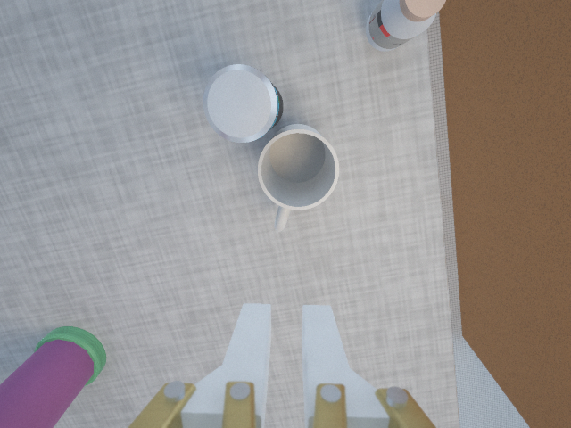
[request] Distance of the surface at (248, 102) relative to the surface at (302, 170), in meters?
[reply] ~0.15 metres
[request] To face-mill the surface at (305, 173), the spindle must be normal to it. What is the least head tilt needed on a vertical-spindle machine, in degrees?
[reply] ~0 deg
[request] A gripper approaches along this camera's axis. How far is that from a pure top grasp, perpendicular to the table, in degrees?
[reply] ~18 deg
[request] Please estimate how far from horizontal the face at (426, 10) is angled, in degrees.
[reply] ~1 deg
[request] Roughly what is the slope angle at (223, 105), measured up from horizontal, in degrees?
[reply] ~0 deg
